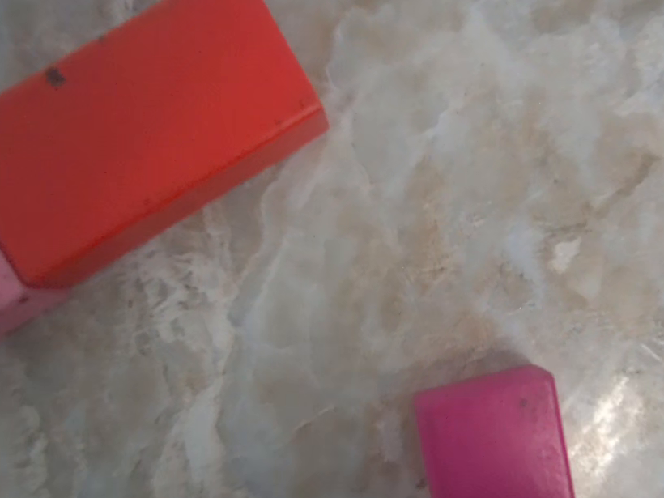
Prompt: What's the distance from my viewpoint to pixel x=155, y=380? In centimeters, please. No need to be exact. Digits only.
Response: 12

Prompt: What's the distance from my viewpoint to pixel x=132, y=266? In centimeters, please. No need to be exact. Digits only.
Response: 12

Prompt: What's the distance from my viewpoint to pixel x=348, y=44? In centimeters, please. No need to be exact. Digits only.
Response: 12

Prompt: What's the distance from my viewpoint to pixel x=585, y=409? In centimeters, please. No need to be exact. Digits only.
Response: 11

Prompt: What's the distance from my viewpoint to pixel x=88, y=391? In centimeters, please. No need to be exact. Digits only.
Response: 12

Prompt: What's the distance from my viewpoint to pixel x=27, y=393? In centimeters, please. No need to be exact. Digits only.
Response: 13

